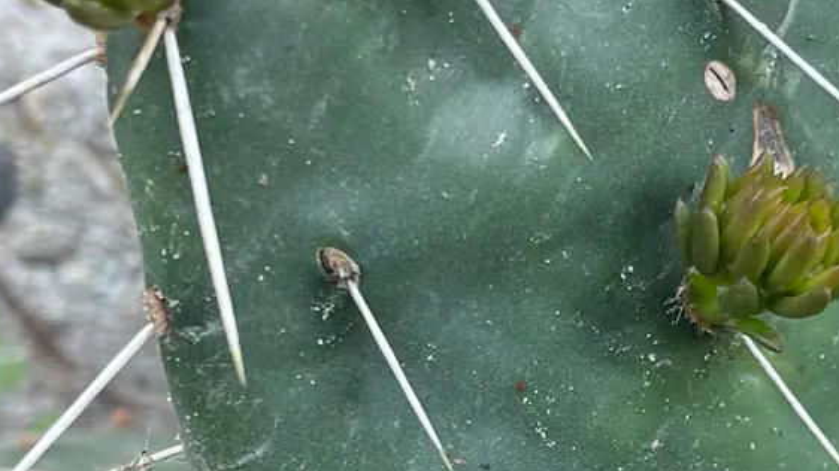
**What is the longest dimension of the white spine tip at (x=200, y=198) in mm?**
Around 38 mm long.

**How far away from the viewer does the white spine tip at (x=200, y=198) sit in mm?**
226 mm.

